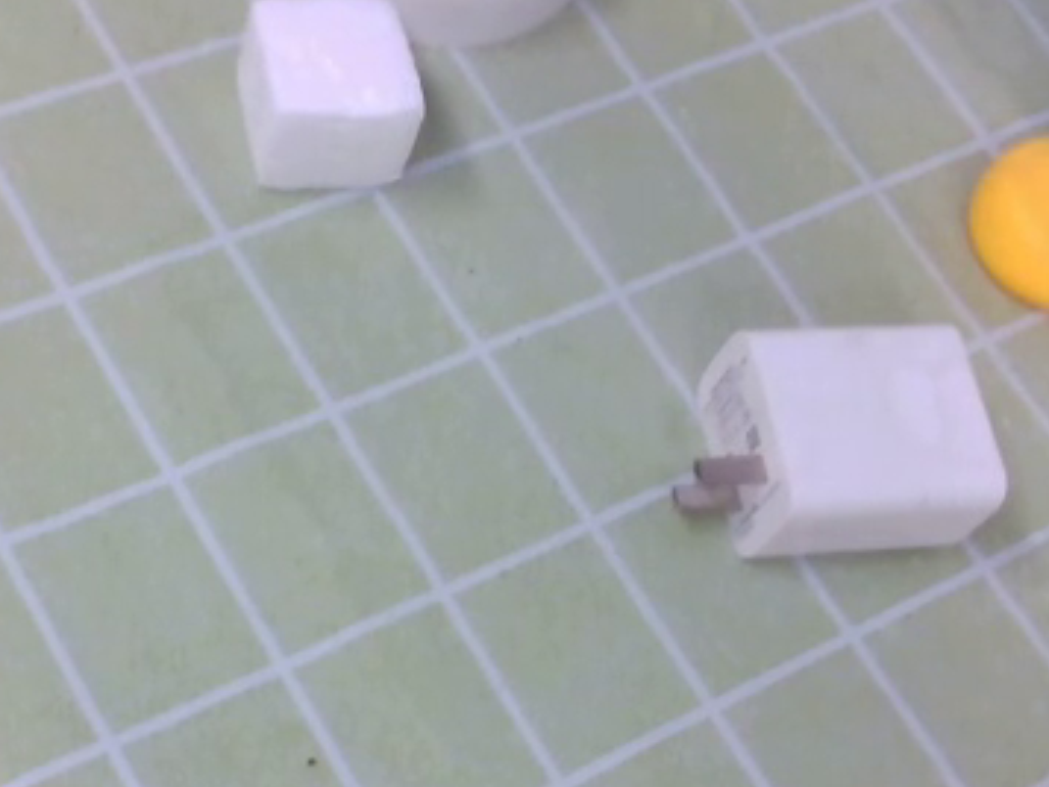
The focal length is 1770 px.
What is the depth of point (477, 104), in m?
0.42
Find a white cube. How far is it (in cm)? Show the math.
Pixel: (333, 95)
Opposite edges: (239, 92), (421, 92)
Span in pixels = 421 - 239 = 182 px
Physical span ~ 4.0 cm
Depth = focal length * physical span / span in pixels = 1770 * 4.0 / 182 = 38.9 cm
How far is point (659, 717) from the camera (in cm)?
36.6
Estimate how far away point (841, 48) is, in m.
0.45
